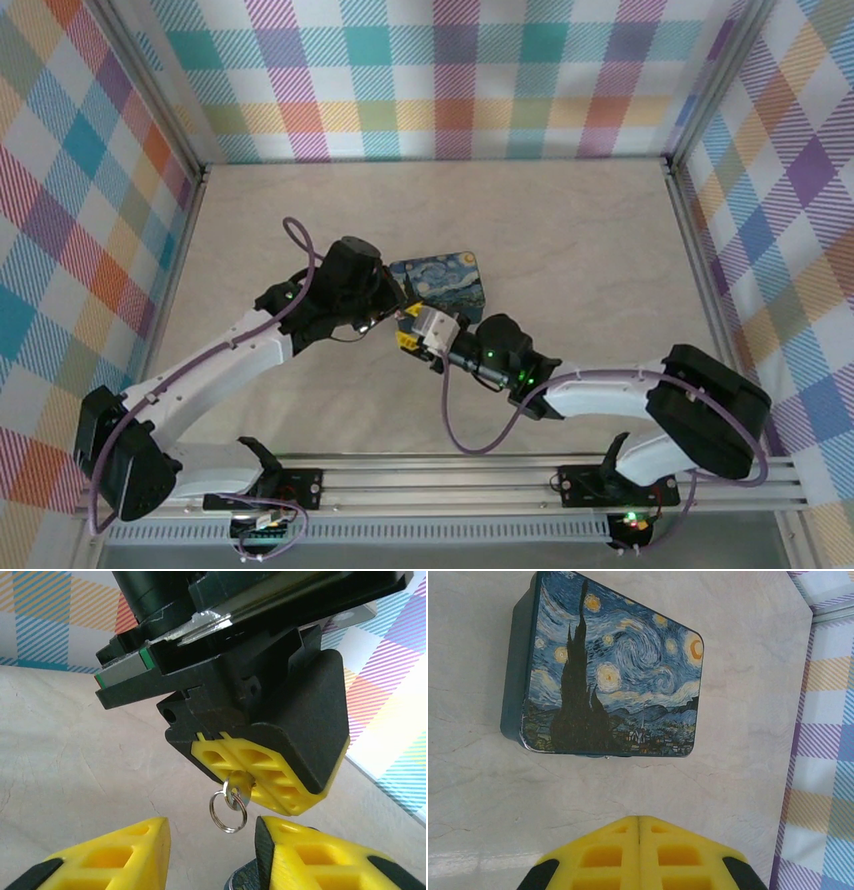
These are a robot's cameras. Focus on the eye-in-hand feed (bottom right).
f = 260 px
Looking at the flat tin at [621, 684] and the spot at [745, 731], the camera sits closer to the flat tin at [621, 684].
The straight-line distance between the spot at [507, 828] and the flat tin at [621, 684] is 6.5 inches.
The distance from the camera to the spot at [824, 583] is 23.7 inches.
